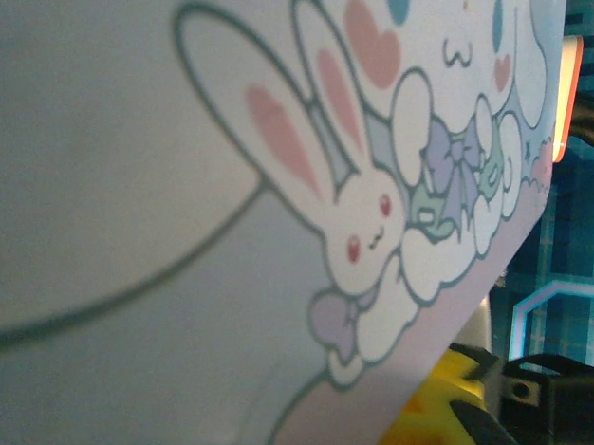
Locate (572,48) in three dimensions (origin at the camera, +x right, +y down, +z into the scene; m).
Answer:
(0.275, -0.173, 0.363)

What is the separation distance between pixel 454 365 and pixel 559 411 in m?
0.109

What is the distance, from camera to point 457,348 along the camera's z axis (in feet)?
0.472

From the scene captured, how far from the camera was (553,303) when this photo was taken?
0.541 metres

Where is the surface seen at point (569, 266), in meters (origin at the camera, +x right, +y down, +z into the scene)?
(0.403, 0.064, 0.538)

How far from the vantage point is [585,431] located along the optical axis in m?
0.178

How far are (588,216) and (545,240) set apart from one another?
66 millimetres

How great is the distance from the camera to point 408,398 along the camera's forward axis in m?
0.061

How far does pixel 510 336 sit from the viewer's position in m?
0.557

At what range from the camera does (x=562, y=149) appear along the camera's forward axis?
38.5 cm

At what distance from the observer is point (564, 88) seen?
1.209ft

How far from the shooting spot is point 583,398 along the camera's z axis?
0.604 feet

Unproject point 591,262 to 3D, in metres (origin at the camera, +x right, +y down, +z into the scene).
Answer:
(0.427, 0.058, 0.529)

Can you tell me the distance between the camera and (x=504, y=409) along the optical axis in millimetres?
155
